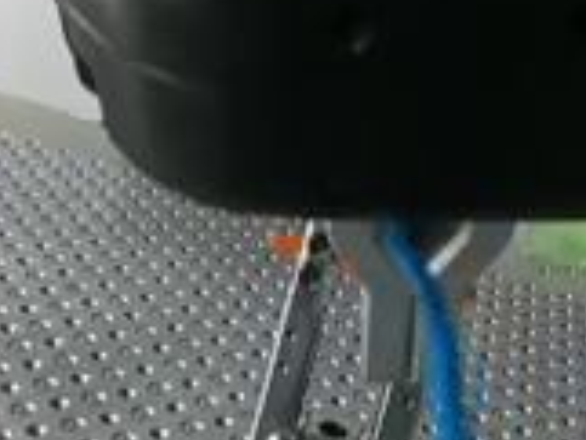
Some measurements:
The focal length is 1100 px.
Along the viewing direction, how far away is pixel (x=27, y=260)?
52.3cm
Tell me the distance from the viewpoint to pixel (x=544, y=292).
61.6cm
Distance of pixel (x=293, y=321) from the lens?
21.0cm
